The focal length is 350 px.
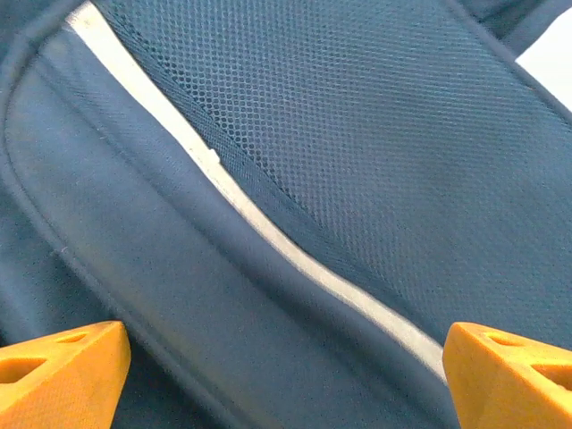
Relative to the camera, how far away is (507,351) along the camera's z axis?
74 mm

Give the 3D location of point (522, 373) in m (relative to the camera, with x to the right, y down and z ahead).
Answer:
(0.045, 0.030, 0.066)

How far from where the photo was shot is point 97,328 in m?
0.09

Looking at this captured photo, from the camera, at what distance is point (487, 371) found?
7.6 centimetres

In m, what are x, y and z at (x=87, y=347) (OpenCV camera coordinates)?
(-0.045, 0.030, 0.077)

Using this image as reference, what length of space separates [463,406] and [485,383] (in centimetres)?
1.4

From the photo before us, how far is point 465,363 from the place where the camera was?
0.278ft

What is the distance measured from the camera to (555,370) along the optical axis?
0.07 m

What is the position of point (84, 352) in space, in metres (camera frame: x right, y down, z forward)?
(-0.045, 0.031, 0.076)

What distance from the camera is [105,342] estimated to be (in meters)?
0.09

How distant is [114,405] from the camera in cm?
8.9

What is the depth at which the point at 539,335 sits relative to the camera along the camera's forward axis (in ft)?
0.46

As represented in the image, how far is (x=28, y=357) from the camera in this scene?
0.236 feet
